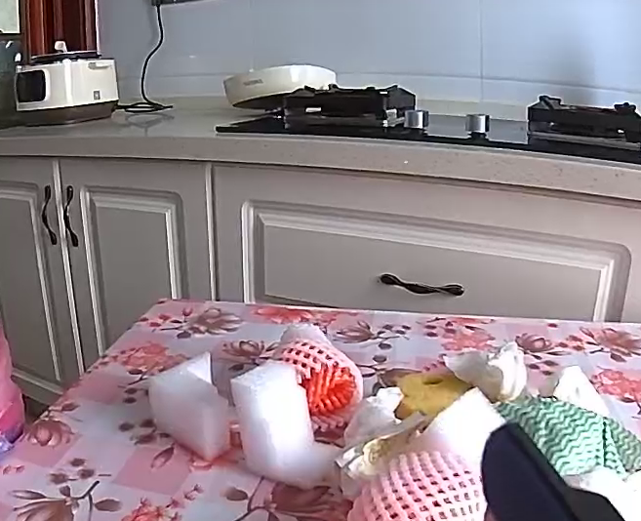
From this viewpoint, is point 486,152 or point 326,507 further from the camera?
point 486,152

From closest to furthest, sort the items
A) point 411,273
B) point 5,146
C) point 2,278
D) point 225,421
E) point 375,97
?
point 225,421
point 411,273
point 375,97
point 5,146
point 2,278

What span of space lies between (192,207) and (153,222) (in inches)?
4.00

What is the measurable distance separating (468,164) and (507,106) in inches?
23.81

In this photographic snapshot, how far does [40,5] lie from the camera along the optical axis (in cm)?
158.4

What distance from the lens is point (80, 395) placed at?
0.565 m

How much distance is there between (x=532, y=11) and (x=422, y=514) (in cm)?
122.3

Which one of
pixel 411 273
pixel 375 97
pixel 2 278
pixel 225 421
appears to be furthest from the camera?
pixel 2 278

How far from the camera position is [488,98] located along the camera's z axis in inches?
52.23

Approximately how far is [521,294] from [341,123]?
0.444 meters

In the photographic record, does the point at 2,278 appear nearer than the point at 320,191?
No

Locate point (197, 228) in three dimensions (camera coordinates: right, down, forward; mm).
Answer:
(-216, -56, 1047)

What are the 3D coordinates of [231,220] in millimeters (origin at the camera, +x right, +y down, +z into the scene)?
(-150, -67, 1013)

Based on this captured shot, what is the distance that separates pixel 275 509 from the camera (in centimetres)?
42.1

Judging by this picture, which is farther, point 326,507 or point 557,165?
point 557,165

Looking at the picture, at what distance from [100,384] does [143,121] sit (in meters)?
0.865

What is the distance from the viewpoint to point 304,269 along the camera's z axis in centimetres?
98.4

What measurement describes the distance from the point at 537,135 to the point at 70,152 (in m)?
0.864

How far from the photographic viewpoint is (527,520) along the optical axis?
9.7cm

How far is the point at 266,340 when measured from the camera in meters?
0.699

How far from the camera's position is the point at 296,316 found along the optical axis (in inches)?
30.46

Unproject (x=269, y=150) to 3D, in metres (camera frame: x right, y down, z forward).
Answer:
(-0.077, -0.170, 0.921)

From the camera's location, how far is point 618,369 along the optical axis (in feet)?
2.047
